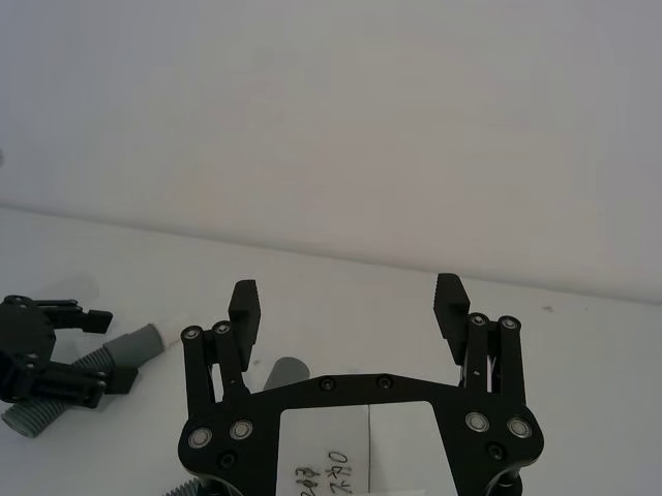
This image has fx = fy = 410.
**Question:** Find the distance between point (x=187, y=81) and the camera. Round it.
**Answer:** By my estimate, point (x=187, y=81) is 42 centimeters from the camera.

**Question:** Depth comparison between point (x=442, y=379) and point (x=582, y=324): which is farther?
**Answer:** Of the pair point (x=442, y=379) and point (x=582, y=324), the one farther out is point (x=582, y=324).

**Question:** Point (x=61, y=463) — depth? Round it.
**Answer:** The camera's distance to point (x=61, y=463) comes out to 26 centimeters.

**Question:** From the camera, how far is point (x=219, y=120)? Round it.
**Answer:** The distance from the camera to point (x=219, y=120) is 43 centimeters.

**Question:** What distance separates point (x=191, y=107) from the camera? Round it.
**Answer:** Point (x=191, y=107) is at a depth of 43 centimeters.

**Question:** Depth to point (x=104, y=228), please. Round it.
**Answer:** The distance from the camera to point (x=104, y=228) is 49 centimeters.

